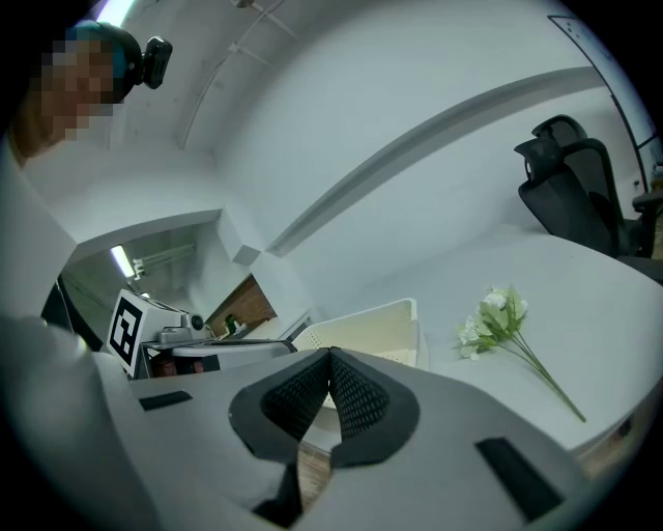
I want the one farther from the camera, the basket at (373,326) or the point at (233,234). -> The point at (233,234).
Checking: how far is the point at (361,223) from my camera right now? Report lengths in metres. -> Around 1.149 m.
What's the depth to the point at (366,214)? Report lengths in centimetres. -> Around 111.0 cm.
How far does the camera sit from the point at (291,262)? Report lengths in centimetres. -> Around 158.8 cm.
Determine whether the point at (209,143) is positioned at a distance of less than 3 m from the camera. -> Yes.
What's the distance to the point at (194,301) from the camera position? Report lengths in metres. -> Around 3.656 m.
